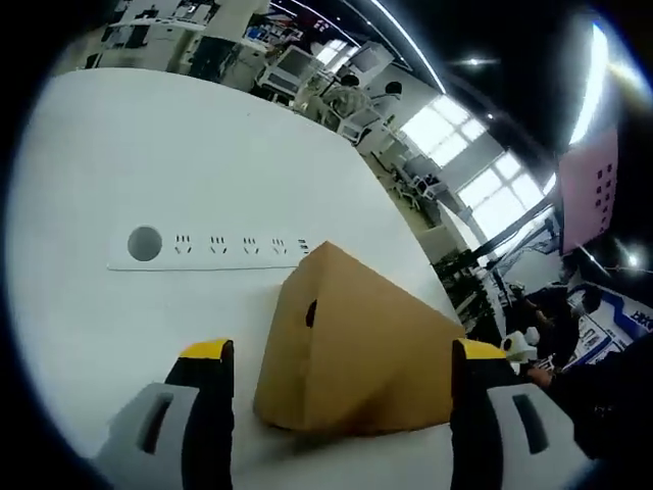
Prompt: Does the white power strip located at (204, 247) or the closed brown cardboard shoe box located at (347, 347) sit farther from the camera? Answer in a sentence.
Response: Comparing how far the white power strip located at (204, 247) and the closed brown cardboard shoe box located at (347, 347) are from the camera, the farther is the white power strip.

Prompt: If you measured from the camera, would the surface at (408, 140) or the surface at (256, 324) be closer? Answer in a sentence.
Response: Of the surface at (408, 140) and the surface at (256, 324), the shallower in depth is the surface at (256, 324).

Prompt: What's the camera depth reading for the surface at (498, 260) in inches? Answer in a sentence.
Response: The surface at (498, 260) has a depth from the camera of 49.8 inches.

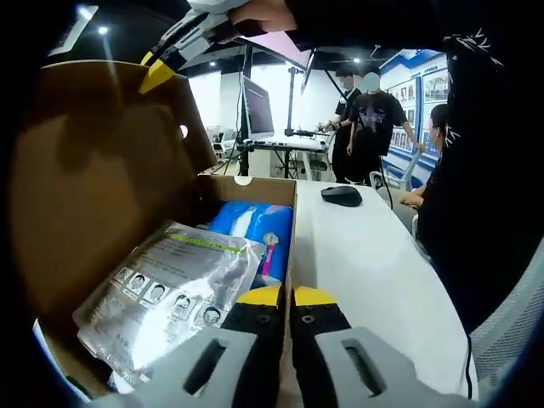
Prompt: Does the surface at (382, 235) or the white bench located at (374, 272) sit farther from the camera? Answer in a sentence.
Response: Comparing how far the surface at (382, 235) and the white bench located at (374, 272) are from the camera, the farther is the surface at (382, 235).

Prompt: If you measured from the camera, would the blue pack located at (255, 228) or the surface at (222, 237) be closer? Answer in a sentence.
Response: Of the blue pack located at (255, 228) and the surface at (222, 237), the shallower in depth is the surface at (222, 237).

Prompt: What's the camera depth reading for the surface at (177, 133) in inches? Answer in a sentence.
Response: The surface at (177, 133) has a depth from the camera of 7.9 inches.

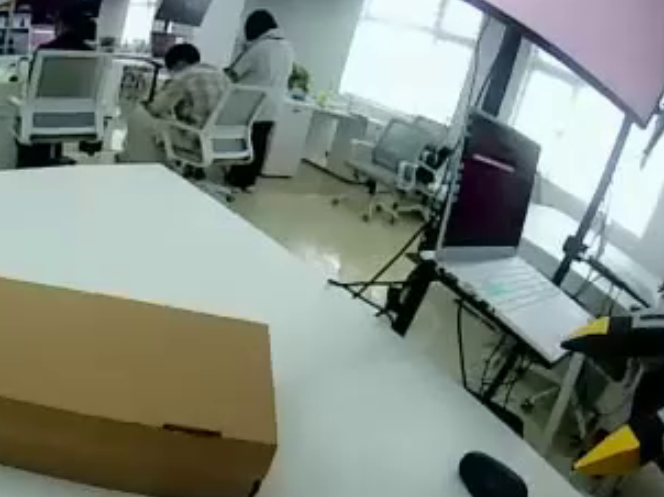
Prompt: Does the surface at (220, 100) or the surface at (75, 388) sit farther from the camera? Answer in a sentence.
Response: Comparing how far the surface at (220, 100) and the surface at (75, 388) are from the camera, the farther is the surface at (220, 100).

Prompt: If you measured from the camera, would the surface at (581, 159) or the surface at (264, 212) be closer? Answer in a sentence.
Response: Of the surface at (581, 159) and the surface at (264, 212), the shallower in depth is the surface at (264, 212).

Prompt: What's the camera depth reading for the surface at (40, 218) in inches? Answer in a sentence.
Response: The surface at (40, 218) has a depth from the camera of 26.8 inches.

